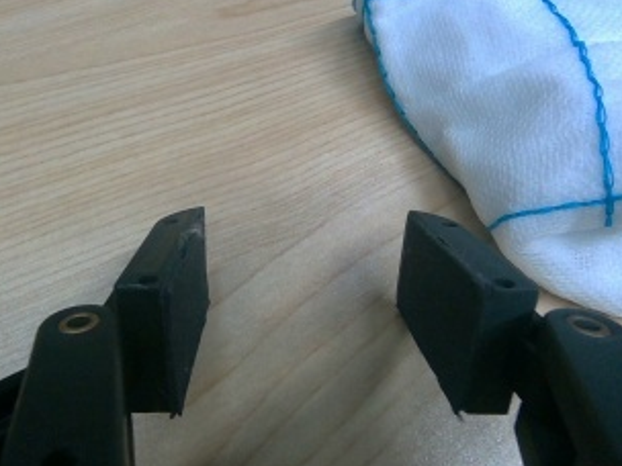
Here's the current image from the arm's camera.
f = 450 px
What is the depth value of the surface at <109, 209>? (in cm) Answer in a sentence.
Its depth is about 11.5 centimeters.

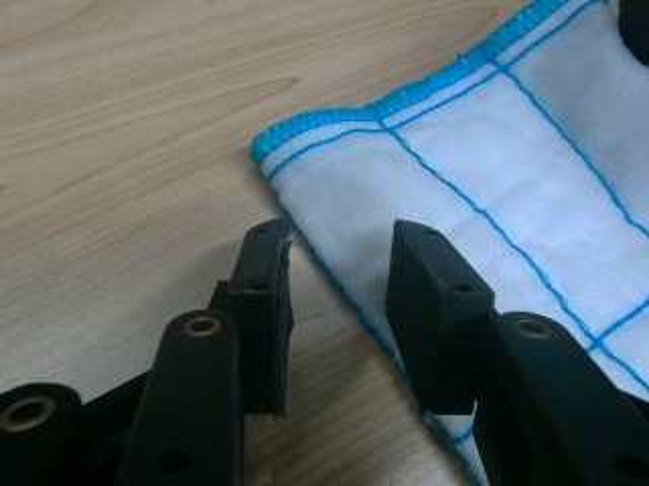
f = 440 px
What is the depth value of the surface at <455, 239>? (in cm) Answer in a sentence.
Its depth is about 11.2 centimeters.

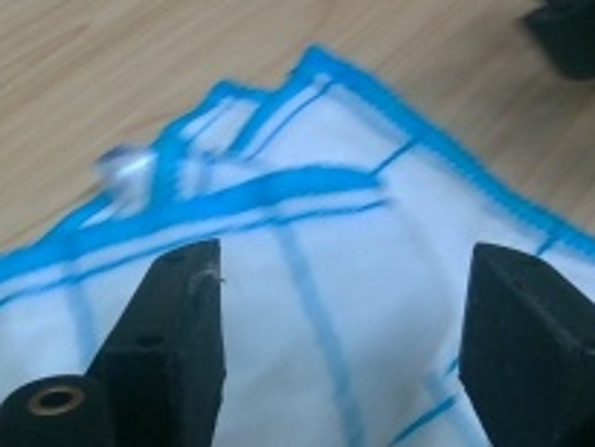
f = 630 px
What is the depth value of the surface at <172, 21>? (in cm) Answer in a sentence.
Its depth is about 24.8 centimeters.

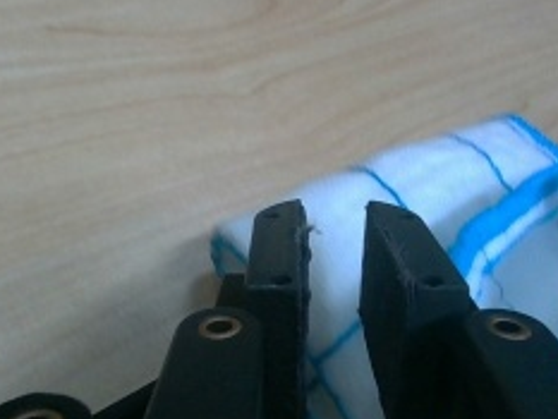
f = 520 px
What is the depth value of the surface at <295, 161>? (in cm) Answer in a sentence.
Its depth is about 17.6 centimeters.

